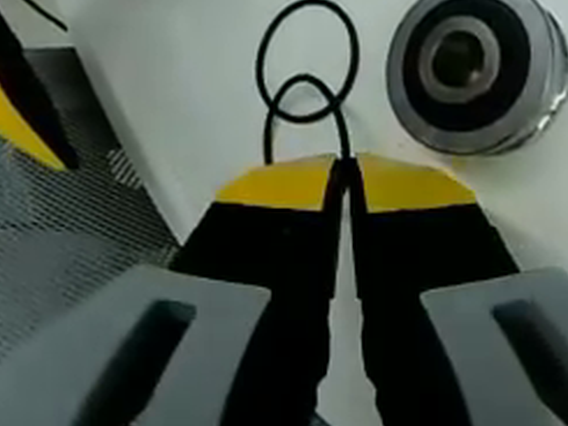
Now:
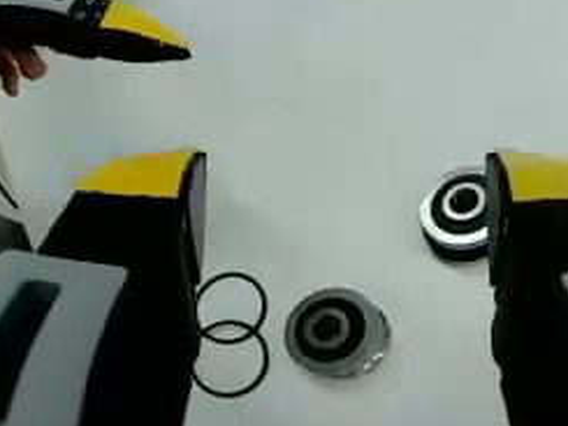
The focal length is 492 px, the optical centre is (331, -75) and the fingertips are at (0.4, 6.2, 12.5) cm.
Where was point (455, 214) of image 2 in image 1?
out of view
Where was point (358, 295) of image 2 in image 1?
out of view
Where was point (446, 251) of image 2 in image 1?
out of view
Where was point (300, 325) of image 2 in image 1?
[410, 61]
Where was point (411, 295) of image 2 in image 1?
out of view
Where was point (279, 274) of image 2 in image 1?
out of view
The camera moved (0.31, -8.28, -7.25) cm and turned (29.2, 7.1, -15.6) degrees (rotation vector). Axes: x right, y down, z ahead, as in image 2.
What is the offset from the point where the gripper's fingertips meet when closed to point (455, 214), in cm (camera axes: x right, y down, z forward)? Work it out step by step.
Same point in image 1: out of view, so can't triangulate
Depth by eye ≈ 17.6 cm
Right of the camera ≈ 5.2 cm
Down from the camera ≈ 12.2 cm
Offset = (right, down, depth) − fingertips = (5.2, 12.2, 17.6) − (0.4, 6.2, 12.5) = (4.8, 6.0, 5.1) cm
Is that point where the fingertips would close? no
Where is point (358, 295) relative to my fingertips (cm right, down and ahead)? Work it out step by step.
Same point in image 1: out of view, so can't triangulate
Depth by eye ≈ 15.9 cm
Right of the camera ≈ 1.1 cm
Down from the camera ≈ 15.2 cm
Offset = (right, down, depth) − fingertips = (1.1, 15.2, 15.9) − (0.4, 6.2, 12.5) = (0.7, 9.0, 3.4) cm
Is that point where the fingertips would close? no
